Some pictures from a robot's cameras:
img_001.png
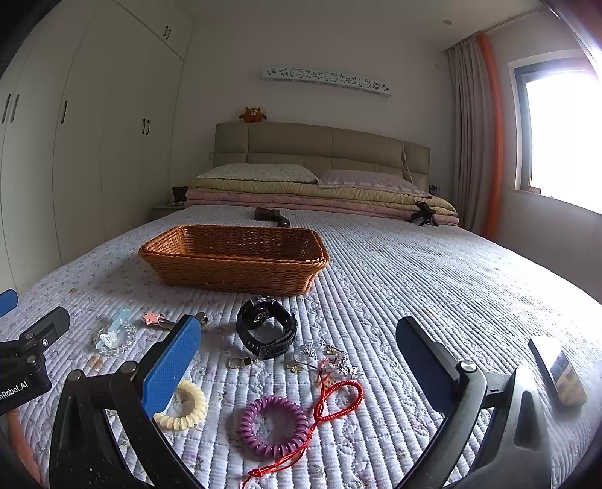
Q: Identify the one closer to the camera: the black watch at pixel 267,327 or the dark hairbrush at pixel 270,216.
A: the black watch
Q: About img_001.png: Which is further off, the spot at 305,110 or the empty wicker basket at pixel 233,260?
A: the spot at 305,110
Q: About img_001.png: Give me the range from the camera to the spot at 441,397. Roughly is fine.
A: 6 centimetres
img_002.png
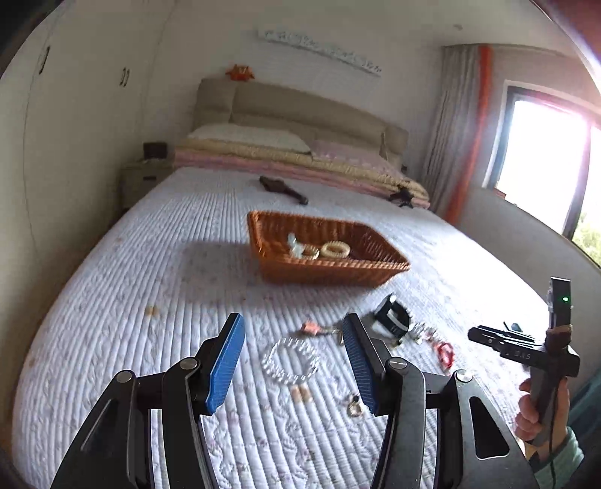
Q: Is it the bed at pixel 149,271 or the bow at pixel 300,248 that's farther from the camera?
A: the bow
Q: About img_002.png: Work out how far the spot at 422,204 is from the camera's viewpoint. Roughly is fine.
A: 151 centimetres
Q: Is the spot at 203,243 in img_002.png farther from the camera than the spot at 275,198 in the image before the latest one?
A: no
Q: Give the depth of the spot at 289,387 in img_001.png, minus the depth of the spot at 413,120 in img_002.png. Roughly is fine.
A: -169 centimetres
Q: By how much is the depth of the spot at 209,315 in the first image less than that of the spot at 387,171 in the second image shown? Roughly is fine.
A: 114 centimetres
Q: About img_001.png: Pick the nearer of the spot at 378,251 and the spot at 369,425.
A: the spot at 369,425
